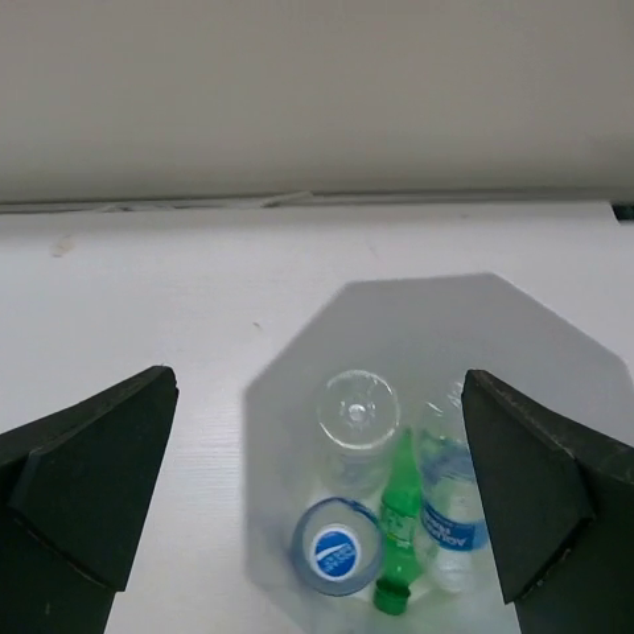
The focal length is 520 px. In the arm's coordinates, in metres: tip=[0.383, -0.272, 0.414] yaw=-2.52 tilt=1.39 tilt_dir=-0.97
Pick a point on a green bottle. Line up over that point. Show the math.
Green bottle: at (395, 587)
Where the gripper would land: (292, 537)
Error right in the image ≈ 0.090 m
Error up in the image ≈ -0.043 m
Image right, in the arm's axes = (cos(yaw), sin(yaw)) = (cos(-2.52), sin(-2.52)) = (-0.813, -0.582)
Image up, in the arm's axes = (-sin(yaw), cos(yaw)) = (0.582, -0.813)
Move = error right × image right + error up × image up = 0.090 × (-0.813, -0.582) + (-0.043) × (0.582, -0.813) = (-0.098, -0.017) m
New position = tip + move = (0.383, -0.272) + (-0.098, -0.017) = (0.285, -0.289) m
Length of the move = √((-0.098)² + (-0.017)²) = 0.099 m
Lined up already (within 0.02 m)? 0.099 ≥ 0.02, so no
